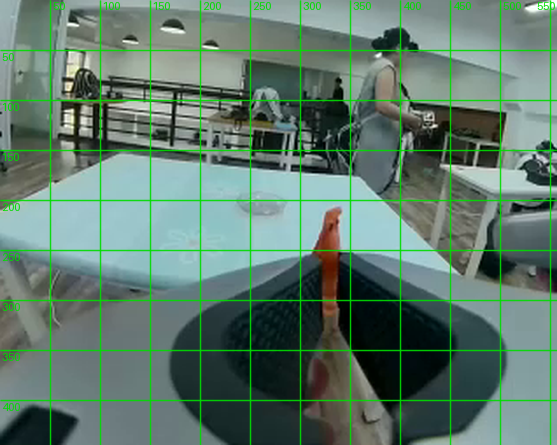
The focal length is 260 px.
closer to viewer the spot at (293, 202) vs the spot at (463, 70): spot at (293, 202)
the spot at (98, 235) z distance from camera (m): 0.709
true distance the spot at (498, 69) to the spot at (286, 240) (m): 5.458
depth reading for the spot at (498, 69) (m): 3.282
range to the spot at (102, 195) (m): 0.932
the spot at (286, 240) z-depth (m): 0.785
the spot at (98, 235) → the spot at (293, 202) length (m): 0.668
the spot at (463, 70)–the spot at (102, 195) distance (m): 6.359
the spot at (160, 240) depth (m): 0.732
